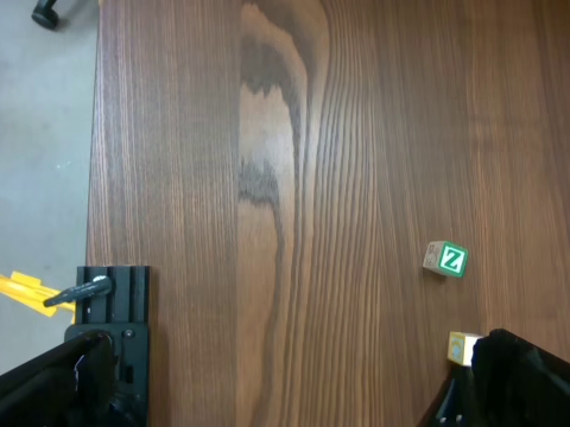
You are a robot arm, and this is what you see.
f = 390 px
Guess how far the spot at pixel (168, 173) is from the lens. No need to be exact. Around 39 cm
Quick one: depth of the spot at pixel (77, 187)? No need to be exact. Around 38 cm
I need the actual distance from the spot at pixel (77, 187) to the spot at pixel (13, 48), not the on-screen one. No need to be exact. Around 16 cm
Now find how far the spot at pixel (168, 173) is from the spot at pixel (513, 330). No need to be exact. Around 42 cm
